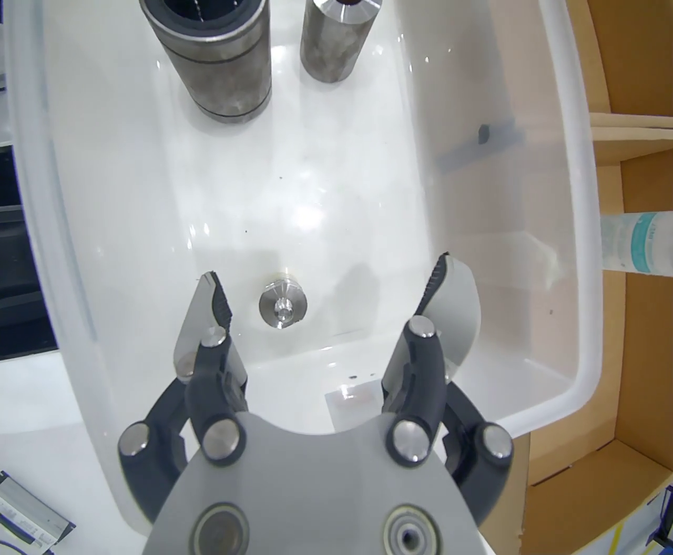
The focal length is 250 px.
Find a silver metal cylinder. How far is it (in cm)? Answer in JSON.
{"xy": [337, 28], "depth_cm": 12.0}
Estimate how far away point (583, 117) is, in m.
0.089
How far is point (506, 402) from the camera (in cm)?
11.2
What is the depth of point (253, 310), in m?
0.173
